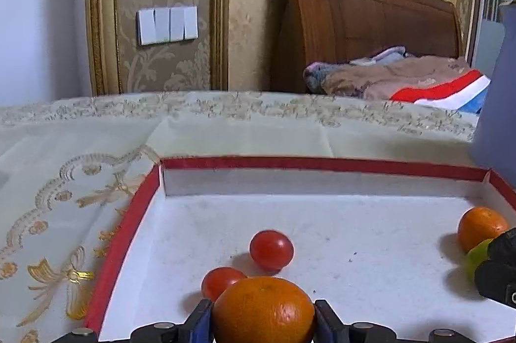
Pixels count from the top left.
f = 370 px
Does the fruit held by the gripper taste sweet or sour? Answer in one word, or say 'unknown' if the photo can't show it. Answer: Unknown
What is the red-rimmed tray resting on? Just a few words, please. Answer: A table with a patterned cloth
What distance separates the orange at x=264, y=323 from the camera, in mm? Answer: 126 millimetres
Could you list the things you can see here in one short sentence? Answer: I can see orange fruits, small red tomatoes, a green fruit, a white tray with a red rim, a patterned tablecloth, a wooden headboard and some folded fabric.
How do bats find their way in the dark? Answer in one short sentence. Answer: Many bats make high-pitched calls and listen for the echoes.
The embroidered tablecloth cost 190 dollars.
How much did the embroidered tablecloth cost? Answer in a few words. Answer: 190 dollars
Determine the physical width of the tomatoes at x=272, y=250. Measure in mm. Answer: 28 millimetres
